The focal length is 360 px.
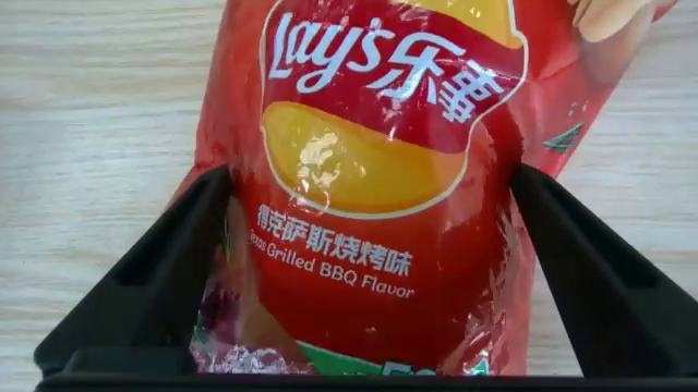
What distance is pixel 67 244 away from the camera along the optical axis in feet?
0.532

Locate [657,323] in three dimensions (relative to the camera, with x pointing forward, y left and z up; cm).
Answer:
(6.6, -5.9, -2.5)

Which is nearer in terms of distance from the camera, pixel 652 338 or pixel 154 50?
pixel 652 338

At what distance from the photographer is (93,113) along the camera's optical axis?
169mm

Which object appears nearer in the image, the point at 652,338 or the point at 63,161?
the point at 652,338

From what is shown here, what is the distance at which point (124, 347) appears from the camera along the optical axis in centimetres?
6.1

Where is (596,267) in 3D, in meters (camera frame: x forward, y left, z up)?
(0.078, -0.056, -0.016)

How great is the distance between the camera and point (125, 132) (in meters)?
0.166

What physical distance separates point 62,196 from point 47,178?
1.3 cm

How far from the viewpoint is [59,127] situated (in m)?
0.169

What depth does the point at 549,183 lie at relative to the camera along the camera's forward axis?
0.102 m

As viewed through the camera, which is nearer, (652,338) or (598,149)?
(652,338)

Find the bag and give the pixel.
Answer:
(381, 186)

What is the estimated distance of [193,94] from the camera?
16.6 cm

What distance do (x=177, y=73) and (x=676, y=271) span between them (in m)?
0.237

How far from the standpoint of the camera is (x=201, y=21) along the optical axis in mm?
170

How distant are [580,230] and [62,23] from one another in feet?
0.786

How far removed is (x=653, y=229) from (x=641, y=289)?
0.331ft
